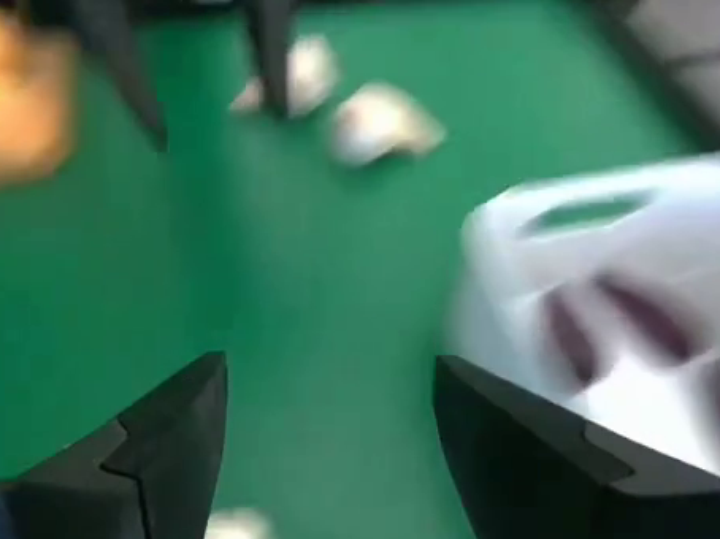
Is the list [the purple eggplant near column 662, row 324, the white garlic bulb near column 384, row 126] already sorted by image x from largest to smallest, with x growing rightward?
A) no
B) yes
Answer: B
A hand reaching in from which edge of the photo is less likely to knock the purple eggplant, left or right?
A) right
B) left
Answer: B
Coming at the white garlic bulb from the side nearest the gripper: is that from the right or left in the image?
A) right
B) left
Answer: B
